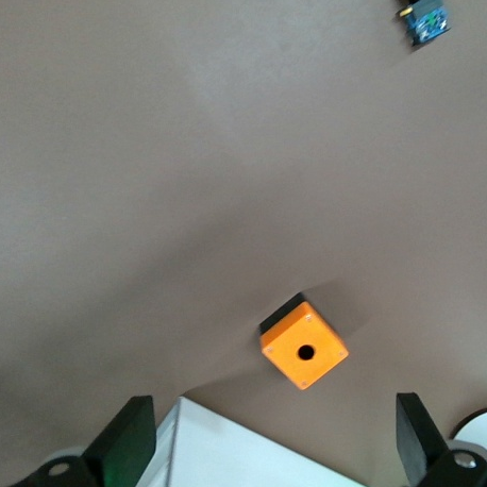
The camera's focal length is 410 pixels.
Is the orange box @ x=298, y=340 still farther away than 0.1 m along the line the tool tip is pointing?
(A) Yes (B) No
(A) Yes
For the orange box, what's the left/right correction for the gripper?
0.009 m right.
